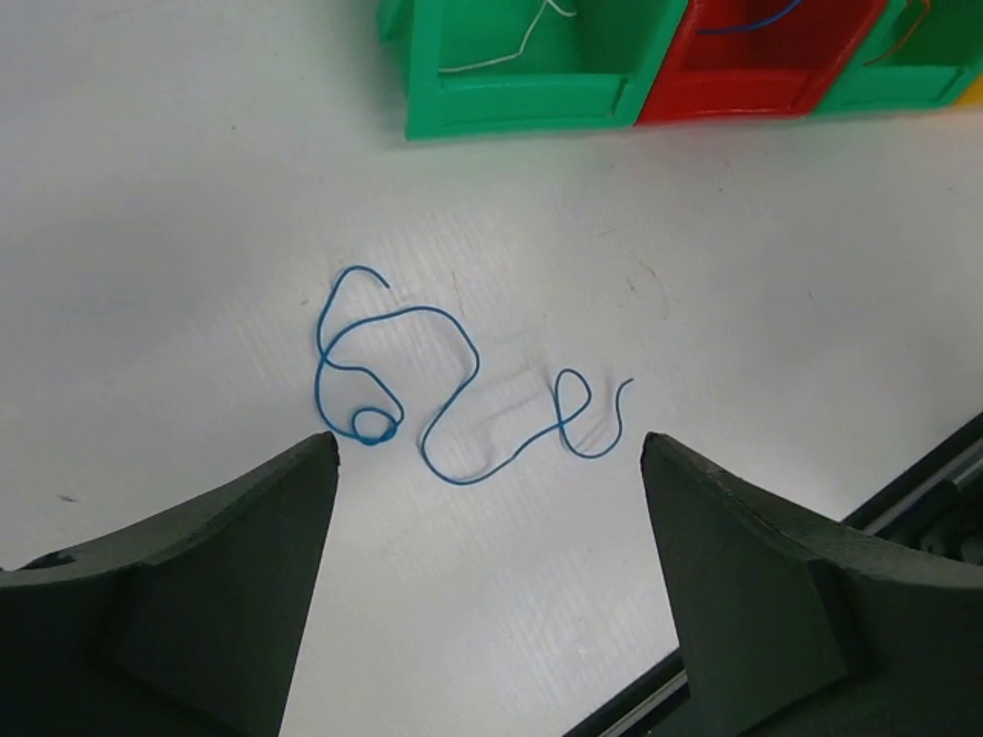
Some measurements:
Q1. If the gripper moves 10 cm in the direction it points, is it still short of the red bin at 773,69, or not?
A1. yes

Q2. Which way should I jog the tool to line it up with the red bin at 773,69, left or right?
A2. right

